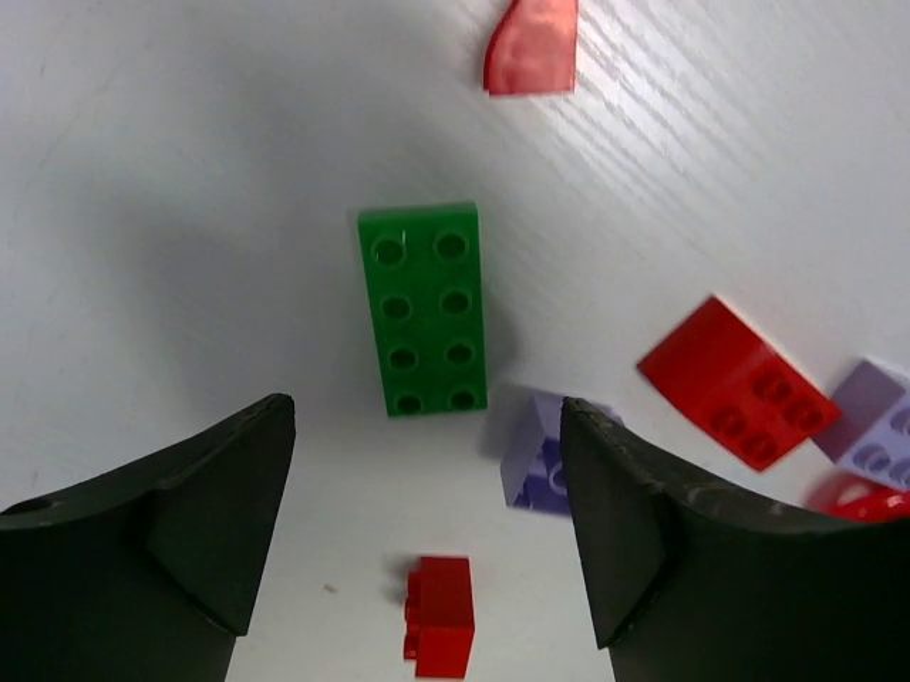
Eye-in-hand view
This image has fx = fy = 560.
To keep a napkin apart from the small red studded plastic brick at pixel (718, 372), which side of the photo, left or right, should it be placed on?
Left.
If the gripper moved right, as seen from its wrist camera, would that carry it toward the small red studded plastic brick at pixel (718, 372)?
Yes.
